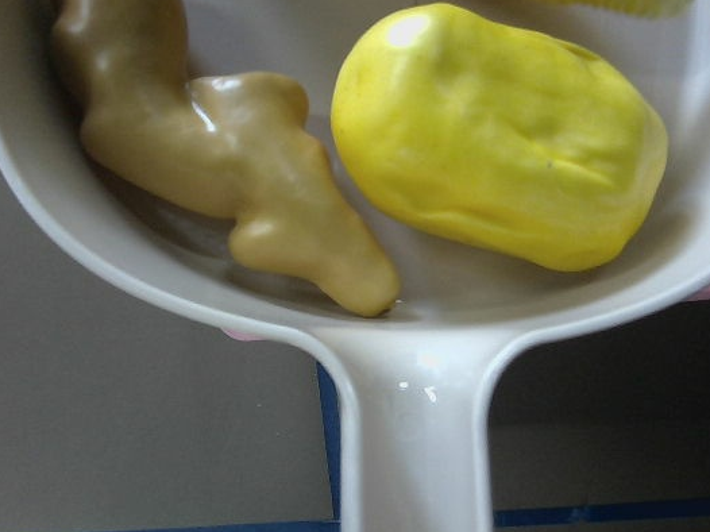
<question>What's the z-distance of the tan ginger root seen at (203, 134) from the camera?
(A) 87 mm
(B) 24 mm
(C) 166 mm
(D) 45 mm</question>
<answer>C</answer>
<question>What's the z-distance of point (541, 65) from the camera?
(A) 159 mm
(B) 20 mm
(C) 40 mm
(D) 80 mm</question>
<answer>A</answer>
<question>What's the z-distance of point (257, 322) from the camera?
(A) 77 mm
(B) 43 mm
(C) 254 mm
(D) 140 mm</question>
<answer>D</answer>
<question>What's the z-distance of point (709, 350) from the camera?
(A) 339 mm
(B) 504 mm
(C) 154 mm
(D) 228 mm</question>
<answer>A</answer>
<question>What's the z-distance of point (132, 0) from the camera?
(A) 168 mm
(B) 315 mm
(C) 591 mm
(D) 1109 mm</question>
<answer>A</answer>
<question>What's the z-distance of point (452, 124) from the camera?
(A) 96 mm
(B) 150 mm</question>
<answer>B</answer>
